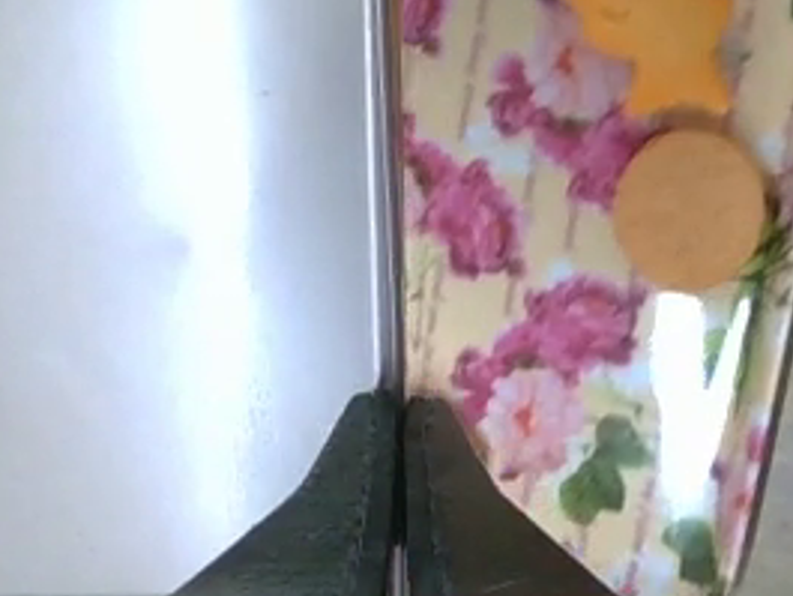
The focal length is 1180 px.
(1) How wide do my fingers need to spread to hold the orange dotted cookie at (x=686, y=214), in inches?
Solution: 1.7 inches
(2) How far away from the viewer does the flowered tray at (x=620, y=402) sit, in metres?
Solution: 0.342 metres
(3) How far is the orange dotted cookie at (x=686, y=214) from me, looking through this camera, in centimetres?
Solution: 31.8 centimetres
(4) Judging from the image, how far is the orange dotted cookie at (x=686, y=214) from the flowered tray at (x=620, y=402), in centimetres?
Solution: 6.0 centimetres
